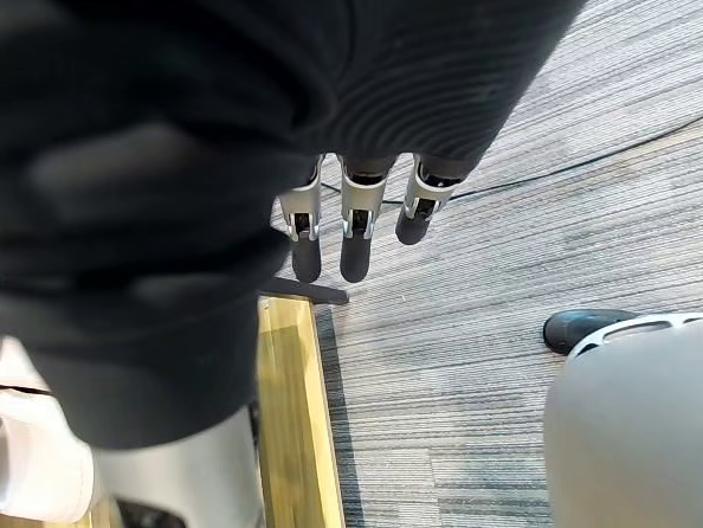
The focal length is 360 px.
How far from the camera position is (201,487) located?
0.06 metres

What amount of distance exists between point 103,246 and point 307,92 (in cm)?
3.5

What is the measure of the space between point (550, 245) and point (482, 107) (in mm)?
504

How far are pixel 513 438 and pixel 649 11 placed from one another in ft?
2.00

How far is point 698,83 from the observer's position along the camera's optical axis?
458 millimetres

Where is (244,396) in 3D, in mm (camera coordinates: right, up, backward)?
(-19, -24, -62)

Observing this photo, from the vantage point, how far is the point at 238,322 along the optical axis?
5.8cm

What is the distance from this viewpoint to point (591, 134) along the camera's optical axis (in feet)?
1.67

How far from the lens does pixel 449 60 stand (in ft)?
0.20

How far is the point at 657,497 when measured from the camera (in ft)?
0.32

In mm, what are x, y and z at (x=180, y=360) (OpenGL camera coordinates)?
(-26, -15, -51)

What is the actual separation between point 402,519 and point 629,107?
2.244 ft

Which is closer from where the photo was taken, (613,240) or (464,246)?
(613,240)

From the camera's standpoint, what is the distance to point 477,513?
507 mm

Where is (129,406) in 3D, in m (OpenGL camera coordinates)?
(-0.033, -0.021, -0.050)

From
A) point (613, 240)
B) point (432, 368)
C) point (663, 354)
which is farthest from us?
point (432, 368)

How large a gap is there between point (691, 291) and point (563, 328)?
14.2 centimetres

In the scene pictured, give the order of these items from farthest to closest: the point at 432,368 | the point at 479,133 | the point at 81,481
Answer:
the point at 432,368 > the point at 81,481 > the point at 479,133

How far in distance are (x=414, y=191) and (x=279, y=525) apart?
2.014 feet

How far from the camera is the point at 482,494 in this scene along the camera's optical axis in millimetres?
508

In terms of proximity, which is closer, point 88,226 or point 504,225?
point 88,226

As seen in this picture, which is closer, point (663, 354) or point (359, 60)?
point (359, 60)

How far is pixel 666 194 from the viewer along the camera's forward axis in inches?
18.05
